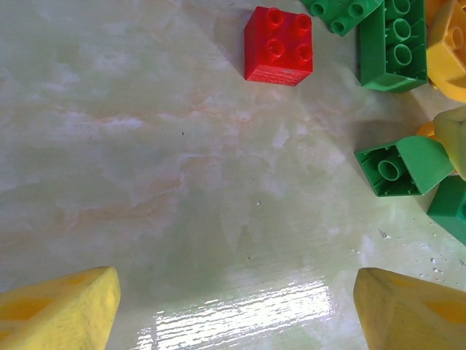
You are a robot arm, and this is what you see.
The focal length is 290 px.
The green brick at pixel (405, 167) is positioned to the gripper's right.
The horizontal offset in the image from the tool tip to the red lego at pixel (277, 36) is 2.0 cm right.
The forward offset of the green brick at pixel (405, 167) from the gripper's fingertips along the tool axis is 7.3 cm.
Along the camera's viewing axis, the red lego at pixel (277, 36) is 14.3 cm out.
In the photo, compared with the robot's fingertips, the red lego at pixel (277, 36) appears higher.
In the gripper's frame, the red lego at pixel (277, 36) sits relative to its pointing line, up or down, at 6.3 cm up.
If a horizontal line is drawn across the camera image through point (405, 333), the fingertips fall above it.
